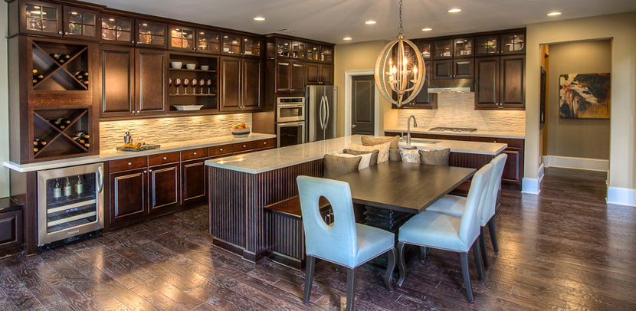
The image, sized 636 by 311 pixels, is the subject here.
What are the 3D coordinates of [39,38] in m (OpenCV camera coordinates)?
(-2.72, -1.14, 4.14)

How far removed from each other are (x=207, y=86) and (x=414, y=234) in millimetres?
4404

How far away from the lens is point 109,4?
4703 millimetres

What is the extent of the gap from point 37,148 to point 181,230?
1.66 metres

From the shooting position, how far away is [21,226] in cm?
404

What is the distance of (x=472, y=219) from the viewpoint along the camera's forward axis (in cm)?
300

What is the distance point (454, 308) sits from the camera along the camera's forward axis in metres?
2.93

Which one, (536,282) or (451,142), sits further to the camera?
(451,142)

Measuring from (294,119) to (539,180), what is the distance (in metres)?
4.07

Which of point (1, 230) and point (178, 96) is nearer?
point (1, 230)

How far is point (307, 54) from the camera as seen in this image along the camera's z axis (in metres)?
7.54

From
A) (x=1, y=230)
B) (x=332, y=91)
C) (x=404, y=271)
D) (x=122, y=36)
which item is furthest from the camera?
(x=332, y=91)

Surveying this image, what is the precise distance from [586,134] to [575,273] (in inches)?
233

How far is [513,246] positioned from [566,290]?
0.96 metres

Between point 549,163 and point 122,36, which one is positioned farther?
point 549,163

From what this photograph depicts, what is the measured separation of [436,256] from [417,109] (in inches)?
187

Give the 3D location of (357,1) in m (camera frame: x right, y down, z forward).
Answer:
(0.44, -1.71, 4.70)

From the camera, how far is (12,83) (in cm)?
423

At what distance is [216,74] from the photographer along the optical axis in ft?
21.0

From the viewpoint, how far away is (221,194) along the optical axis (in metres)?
3.99

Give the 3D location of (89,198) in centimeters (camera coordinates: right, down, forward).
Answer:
(-241, 46, 446)

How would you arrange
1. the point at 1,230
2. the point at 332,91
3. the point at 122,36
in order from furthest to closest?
the point at 332,91
the point at 122,36
the point at 1,230

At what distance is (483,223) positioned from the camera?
352 centimetres
